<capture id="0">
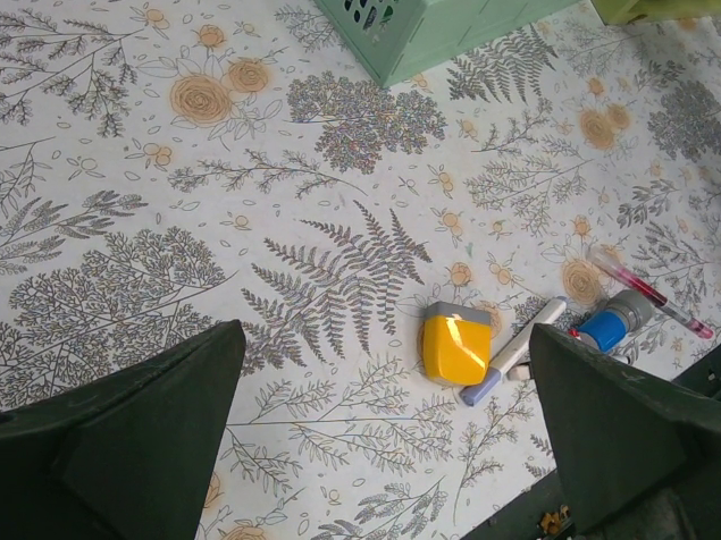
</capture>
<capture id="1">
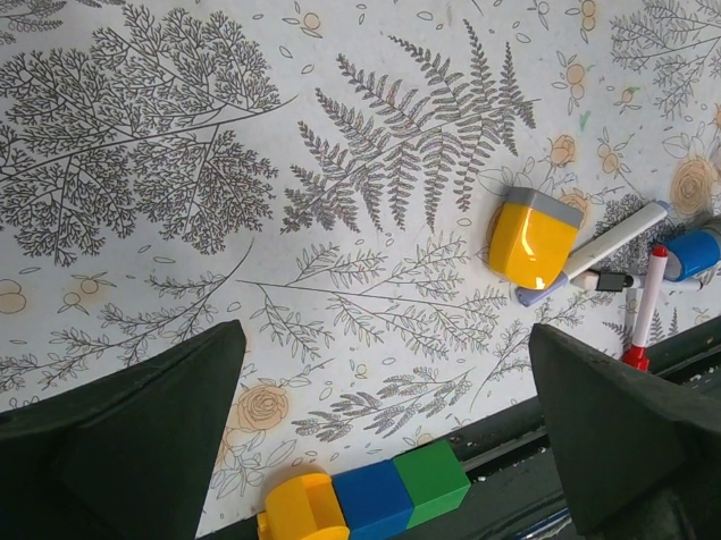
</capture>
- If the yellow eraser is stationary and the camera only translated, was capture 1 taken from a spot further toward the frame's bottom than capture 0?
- Yes
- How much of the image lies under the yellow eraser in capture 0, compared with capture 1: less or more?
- Less
